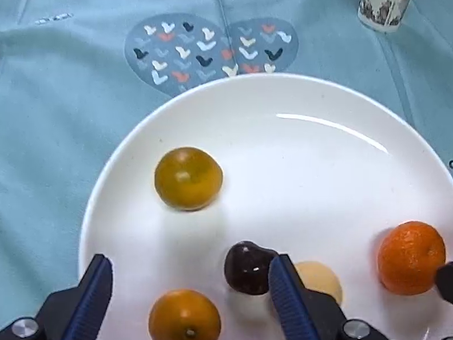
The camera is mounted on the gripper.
A sideways reach starts at the orange fruit near (183,324) and ends at the bigger mandarin near (412,257). Which image direction is that, left or right?
right
Suppose a robot labels objects in order along a horizontal pass, and the dark purple fruit near (248,268) gets an earlier label than the bigger mandarin near (412,257). Did it start at the right or left?
left
